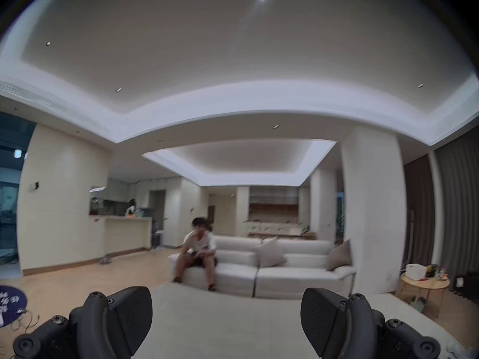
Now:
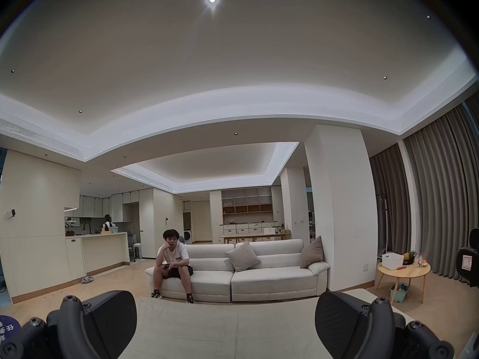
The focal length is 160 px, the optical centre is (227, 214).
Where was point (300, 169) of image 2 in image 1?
[332, 172]
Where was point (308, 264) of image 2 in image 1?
[334, 267]
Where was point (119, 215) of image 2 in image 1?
[144, 201]
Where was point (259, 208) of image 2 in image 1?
[285, 208]
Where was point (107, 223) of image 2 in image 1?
[131, 208]
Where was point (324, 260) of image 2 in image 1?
[351, 264]
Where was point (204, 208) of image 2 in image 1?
[229, 203]
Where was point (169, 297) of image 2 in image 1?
[191, 285]
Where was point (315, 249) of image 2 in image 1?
[343, 253]
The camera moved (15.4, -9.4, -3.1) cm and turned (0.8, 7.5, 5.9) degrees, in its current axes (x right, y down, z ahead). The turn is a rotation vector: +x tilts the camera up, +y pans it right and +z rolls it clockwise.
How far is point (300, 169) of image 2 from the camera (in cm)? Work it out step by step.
Match in image 1: (332, 172)
Lens distortion: too large to triangulate
Depth by eye ≈ 371.1 cm
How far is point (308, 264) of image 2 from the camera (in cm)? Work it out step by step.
Match in image 1: (334, 267)
Lens distortion: too large to triangulate
Depth by eye ≈ 203.0 cm
